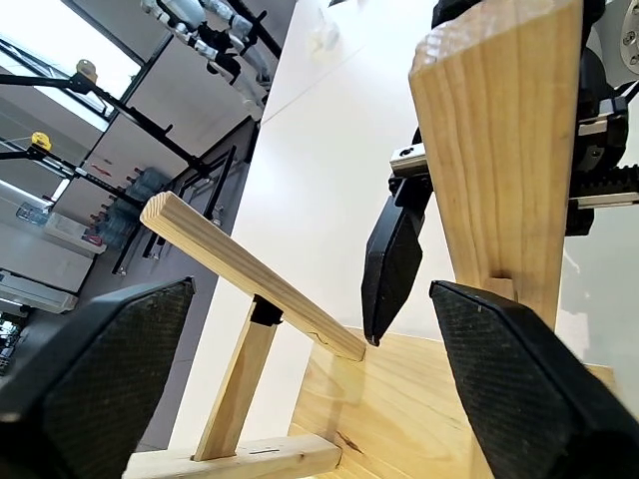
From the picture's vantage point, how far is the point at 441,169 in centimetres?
10.8

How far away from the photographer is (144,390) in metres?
0.074

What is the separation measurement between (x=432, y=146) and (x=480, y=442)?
0.089 metres

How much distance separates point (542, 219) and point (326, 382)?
0.770 feet

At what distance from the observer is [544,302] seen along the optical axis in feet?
0.378

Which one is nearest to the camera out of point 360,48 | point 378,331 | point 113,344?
point 113,344

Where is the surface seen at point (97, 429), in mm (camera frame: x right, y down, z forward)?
(-49, 37, 66)

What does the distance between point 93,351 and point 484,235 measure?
134 mm

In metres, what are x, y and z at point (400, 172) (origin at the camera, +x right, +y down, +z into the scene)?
(0.041, -0.045, 0.154)

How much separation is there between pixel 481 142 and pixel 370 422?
0.223 metres

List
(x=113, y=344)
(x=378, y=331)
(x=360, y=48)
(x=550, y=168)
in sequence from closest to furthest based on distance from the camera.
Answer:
(x=113, y=344)
(x=550, y=168)
(x=378, y=331)
(x=360, y=48)

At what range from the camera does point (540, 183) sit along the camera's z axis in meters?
0.100

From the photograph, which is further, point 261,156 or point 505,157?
point 261,156

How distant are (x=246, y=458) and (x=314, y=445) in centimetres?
6.8

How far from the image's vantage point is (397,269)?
138 millimetres

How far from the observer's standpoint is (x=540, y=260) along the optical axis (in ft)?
0.406

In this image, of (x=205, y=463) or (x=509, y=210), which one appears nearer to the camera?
(x=509, y=210)

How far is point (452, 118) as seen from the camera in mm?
95

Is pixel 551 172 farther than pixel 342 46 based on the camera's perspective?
No

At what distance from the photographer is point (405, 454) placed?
0.215 m

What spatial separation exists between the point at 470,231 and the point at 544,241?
0.085 feet

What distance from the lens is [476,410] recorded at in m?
0.076

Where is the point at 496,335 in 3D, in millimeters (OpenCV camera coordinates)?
(39, 17, 67)
